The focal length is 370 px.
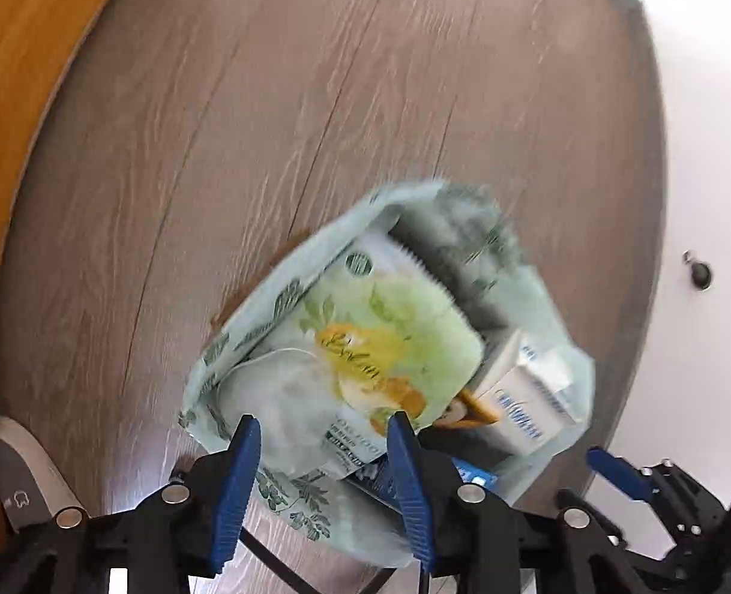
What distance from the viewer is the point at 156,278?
361 mm

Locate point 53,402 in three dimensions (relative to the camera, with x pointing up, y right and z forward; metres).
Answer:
(-0.124, -0.388, 0.326)

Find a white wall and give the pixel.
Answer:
(716, 168)

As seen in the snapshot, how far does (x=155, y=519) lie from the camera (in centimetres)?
5.6

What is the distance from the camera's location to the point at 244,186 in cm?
38.1

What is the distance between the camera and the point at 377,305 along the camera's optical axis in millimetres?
219

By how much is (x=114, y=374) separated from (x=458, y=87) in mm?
574

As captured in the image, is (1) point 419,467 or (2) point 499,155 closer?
(1) point 419,467

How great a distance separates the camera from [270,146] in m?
0.386

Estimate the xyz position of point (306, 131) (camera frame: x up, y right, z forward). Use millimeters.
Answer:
(194, -63, 395)

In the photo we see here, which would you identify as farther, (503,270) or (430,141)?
(430,141)

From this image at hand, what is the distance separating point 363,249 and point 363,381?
8.4 centimetres

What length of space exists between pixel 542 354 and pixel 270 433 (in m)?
0.190

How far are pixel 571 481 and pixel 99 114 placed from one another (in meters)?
0.910

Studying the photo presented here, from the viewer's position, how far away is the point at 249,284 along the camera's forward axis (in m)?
0.389

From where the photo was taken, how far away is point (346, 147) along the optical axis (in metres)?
0.409

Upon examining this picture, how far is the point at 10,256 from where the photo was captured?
0.297m

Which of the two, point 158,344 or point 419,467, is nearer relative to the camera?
point 419,467

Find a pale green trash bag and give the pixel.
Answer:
(453, 210)
